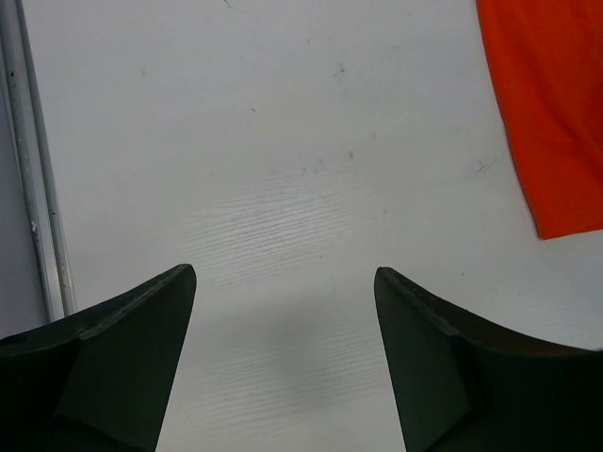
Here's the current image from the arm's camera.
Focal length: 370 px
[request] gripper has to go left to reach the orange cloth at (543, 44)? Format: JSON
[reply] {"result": false}
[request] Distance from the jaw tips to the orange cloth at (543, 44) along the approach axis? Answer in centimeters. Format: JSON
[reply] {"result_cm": 29.5}
